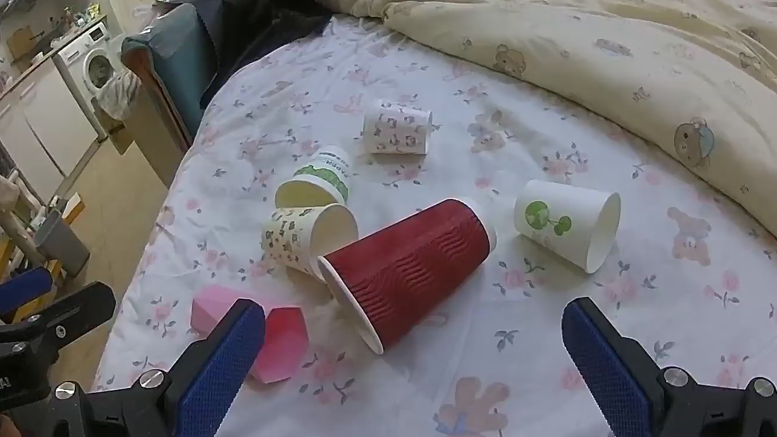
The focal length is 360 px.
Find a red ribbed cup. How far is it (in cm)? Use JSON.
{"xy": [393, 275], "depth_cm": 24.3}
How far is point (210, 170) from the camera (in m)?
0.46
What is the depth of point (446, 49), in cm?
59.5
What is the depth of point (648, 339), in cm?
22.7
